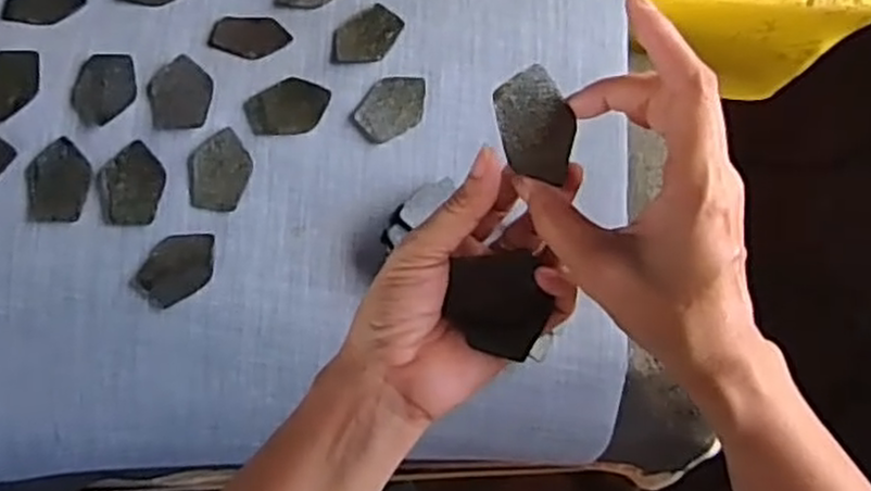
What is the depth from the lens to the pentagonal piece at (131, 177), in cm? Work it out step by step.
Edges: (134, 140), (134, 225)
Physical span across the view: about 5.5 cm
Span in the image = 225 - 140 = 85 px
Focal length: about 800 px
Distance = focal length * physical span / span in the image = 800 * 5.5 / 85 = 51.8 cm
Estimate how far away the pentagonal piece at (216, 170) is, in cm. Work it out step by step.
Edges: (224, 128), (224, 212)
Physical span across the view: about 5.5 cm
Span in the image = 212 - 128 = 84 px
Distance = focal length * physical span / span in the image = 800 * 5.5 / 84 = 52.4 cm
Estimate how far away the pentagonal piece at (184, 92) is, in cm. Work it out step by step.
Edges: (182, 54), (182, 129)
Physical span across the view: about 5.0 cm
Span in the image = 129 - 54 = 75 px
Distance = focal length * physical span / span in the image = 800 * 5.0 / 75 = 53.3 cm
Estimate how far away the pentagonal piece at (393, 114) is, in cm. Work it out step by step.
Edges: (352, 113), (423, 113)
Physical span across the view: about 4.9 cm
Span in the image = 423 - 352 = 71 px
Distance = focal length * physical span / span in the image = 800 * 4.9 / 71 = 55.2 cm
